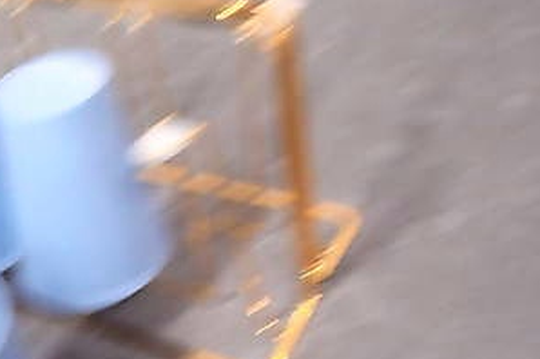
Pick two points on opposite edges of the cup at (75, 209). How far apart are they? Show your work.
True size ≈ 12.7 cm
Edges: (26, 64), (107, 304)
Apparent size = sqrt((107 - 26)^2 + (304 - 64)^2) = 253 px
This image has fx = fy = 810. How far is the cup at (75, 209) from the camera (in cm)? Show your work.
Distance = focal length * true size / apparent size = 810 * 12.7 / 253 = 40.7 cm
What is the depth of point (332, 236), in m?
0.479
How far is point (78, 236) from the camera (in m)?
0.402
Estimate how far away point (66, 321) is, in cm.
47.7
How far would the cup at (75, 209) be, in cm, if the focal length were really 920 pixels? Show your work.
Distance = focal length * true size / apparent size = 920 * 12.7 / 253 = 46.2 cm
